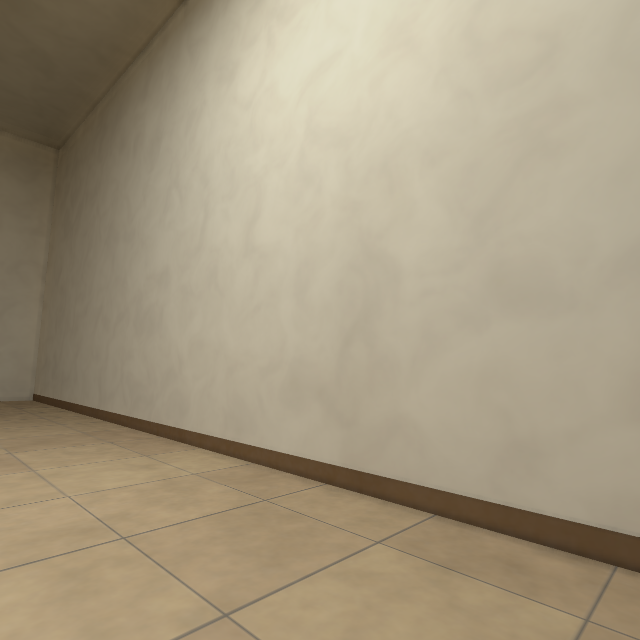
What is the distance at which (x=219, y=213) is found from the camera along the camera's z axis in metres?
3.08

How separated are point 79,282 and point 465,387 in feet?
16.99

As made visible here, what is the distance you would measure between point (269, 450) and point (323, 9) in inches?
104.20

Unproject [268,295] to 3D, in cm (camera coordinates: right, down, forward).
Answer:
(-32.0, -15.2, 257.6)

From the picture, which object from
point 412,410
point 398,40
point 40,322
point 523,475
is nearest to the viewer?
point 523,475

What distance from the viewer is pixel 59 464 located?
2.35m

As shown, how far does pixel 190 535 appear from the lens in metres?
1.41

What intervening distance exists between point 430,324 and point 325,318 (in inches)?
24.54

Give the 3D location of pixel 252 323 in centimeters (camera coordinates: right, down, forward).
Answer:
(-43.3, 2.2, 266.0)

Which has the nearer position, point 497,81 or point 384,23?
point 497,81

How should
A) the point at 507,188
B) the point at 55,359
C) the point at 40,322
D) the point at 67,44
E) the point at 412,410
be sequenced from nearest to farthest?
1. the point at 507,188
2. the point at 412,410
3. the point at 67,44
4. the point at 55,359
5. the point at 40,322

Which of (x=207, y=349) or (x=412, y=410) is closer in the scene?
(x=412, y=410)

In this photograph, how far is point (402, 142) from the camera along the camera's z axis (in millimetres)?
1985

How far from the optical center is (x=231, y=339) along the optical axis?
2804 mm

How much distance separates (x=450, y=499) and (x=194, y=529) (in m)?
0.98

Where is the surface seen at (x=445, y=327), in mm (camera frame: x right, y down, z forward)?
(525, 31, 1734)

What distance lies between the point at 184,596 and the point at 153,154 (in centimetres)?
400.2

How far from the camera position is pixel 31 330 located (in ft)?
20.67

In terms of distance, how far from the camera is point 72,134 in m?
6.25

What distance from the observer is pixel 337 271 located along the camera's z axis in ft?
7.19

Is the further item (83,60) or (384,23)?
(83,60)

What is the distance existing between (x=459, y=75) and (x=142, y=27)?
393.6 cm

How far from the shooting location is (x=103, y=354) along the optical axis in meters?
4.42
